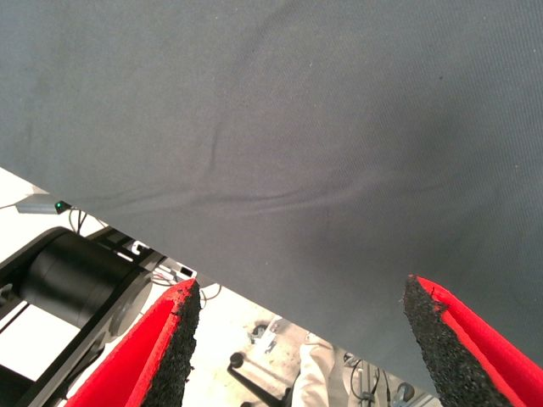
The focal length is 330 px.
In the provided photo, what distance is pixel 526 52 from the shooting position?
0.451 feet

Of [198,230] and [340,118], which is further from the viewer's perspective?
[198,230]

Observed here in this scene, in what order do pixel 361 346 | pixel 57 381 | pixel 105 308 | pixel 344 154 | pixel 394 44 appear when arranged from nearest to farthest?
pixel 394 44 → pixel 344 154 → pixel 361 346 → pixel 57 381 → pixel 105 308

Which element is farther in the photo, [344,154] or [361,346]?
[361,346]

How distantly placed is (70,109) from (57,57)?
0.030 m

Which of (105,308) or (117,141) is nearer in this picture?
(117,141)

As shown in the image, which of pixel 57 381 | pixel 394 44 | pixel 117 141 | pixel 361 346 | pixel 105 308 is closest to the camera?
pixel 394 44

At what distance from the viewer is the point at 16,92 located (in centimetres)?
20.3

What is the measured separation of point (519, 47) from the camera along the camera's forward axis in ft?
0.451

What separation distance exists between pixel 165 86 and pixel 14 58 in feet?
0.322

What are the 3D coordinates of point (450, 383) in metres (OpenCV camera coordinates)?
(0.041, 0.040, 0.075)

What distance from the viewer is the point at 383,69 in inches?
6.01

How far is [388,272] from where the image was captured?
0.199 metres

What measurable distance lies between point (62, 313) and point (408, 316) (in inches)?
20.92

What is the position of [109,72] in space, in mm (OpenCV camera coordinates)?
(-94, -78, 184)

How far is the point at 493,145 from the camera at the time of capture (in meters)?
0.156

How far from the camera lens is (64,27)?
17.8 centimetres

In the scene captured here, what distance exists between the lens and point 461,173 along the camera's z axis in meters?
0.164

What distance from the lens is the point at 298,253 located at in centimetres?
20.9

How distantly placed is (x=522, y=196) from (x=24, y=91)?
0.291 metres

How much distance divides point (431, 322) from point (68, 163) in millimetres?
232

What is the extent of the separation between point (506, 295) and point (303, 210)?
0.419 ft

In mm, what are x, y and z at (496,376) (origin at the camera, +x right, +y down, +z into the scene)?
(44, 33, 64)
